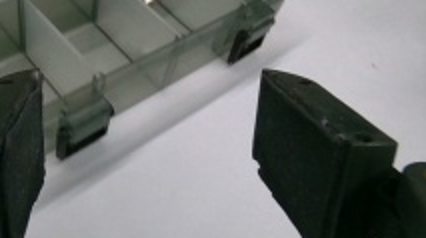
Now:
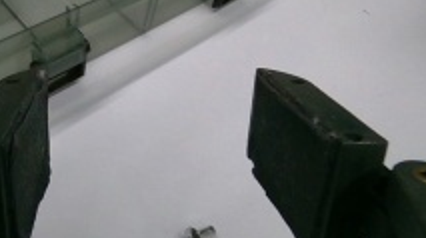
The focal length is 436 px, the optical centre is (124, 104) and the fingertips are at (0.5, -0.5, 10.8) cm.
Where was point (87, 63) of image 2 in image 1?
[109, 124]
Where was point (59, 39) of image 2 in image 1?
[86, 106]
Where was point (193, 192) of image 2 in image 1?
out of view
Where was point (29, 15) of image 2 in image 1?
[52, 71]
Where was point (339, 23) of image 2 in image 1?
[348, 78]
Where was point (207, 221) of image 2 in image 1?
out of view
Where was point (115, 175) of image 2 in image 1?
[133, 236]
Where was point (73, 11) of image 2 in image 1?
[100, 79]
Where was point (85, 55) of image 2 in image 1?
[108, 118]
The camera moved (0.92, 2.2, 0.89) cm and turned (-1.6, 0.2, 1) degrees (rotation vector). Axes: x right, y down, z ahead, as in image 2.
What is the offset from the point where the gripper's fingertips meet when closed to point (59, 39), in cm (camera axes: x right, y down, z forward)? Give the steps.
In image 1: (86, 106)
Lens distortion: small
Without the rotation = (86, 106) rotated by (1.6, -0.2, -1) degrees = (84, 94)
Disparity in y = 94 - 39 = 55 px
Pixels from centre = 94 - 104 = -10 px
Depth = (focal length × move down - pixels from centre × move ahead) / disparity = (436 × 2.2 - (-10) × 0.89) / 55 = (959.2 - (-8.9)) / 55 = 968.1 / 55 = 17.6 cm
Right of the camera = (x - centre x) × depth / focal length = (59 - 124) × 17.6 / 436 = -2.6 cm
Down from the camera = (y - centre y) × depth / focal length = (39 - 104) × 17.6 / 436 = -2.6 cm
Offset = (right, down, depth) - fingertips = (-2.6, -2.6, 17.6) - (0.5, -0.5, 10.8) = (-3.1, -2.1, 6.8) cm
Between the fingers? no
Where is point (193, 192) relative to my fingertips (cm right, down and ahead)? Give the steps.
In image 1: out of view, so can't triangulate
Depth by eye ≈ 18.1 cm
Right of the camera = (x - centre x) × depth / focal length = (193 - 124) × 18.1 / 436 = 2.9 cm
Down from the camera = (y - centre y) × depth / focal length = (192 - 104) × 18.1 / 436 = 3.7 cm
Offset = (right, down, depth) - fingertips = (2.9, 3.7, 18.1) - (0.5, -0.5, 10.8) = (2.4, 4.2, 7.3) cm
Between the fingers? no
